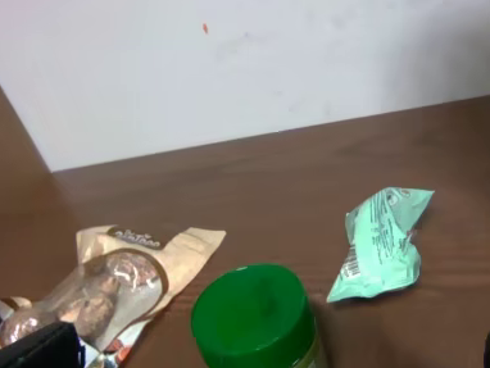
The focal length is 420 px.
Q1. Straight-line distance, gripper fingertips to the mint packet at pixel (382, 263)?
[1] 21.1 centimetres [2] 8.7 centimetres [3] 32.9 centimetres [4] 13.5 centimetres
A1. [1] 21.1 centimetres

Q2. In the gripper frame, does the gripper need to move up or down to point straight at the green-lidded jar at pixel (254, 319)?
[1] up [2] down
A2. [2] down

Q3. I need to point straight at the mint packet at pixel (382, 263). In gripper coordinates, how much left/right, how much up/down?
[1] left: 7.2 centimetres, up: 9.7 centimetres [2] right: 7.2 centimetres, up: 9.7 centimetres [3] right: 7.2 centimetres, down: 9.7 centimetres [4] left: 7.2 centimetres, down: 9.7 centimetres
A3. [3] right: 7.2 centimetres, down: 9.7 centimetres

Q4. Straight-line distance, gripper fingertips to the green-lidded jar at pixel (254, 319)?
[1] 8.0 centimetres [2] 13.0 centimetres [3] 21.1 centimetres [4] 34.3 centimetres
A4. [2] 13.0 centimetres

